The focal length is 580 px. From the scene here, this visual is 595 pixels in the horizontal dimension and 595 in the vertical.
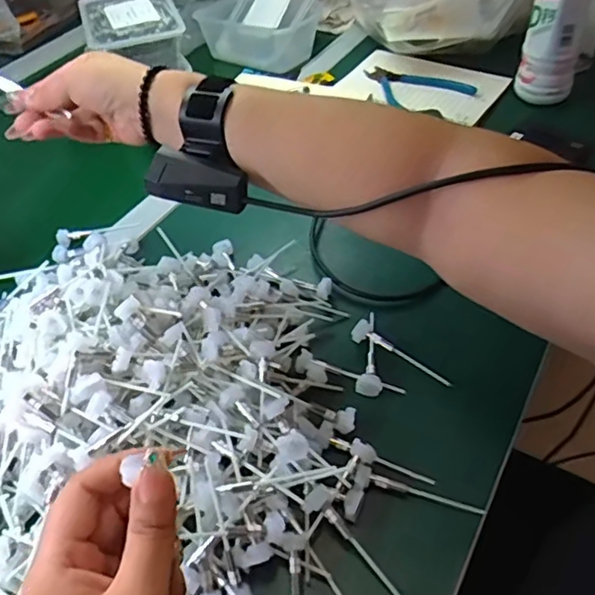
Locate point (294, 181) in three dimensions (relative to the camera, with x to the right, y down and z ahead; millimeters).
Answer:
(-2, -85, 415)

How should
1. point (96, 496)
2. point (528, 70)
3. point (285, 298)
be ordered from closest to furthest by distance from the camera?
point (96, 496) → point (285, 298) → point (528, 70)

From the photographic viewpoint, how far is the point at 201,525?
0.368 m

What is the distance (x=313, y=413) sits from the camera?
42.5 centimetres

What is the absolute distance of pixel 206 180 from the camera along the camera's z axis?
15.95 inches

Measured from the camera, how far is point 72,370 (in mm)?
389

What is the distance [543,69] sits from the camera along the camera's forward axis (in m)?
0.679

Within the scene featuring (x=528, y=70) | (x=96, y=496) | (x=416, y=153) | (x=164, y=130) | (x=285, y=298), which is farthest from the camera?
(x=528, y=70)

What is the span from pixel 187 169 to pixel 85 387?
165 millimetres

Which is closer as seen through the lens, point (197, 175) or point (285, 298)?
point (197, 175)

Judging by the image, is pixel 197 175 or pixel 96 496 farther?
pixel 197 175

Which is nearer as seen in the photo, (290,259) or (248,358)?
(248,358)

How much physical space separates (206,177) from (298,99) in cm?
8.6

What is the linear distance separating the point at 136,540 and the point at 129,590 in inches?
0.74

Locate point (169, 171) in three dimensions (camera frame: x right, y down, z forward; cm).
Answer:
(-9.1, -9.0, 40.9)

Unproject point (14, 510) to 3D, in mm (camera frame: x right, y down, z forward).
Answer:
(-191, 143, 403)

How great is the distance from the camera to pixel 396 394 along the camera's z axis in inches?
17.73

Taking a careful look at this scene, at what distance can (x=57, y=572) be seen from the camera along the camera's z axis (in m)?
0.252

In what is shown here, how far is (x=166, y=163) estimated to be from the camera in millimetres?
411

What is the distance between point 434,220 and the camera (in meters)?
0.359

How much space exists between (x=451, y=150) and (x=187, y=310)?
0.782 feet

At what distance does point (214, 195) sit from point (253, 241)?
0.535 feet

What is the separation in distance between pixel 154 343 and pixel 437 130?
252 mm
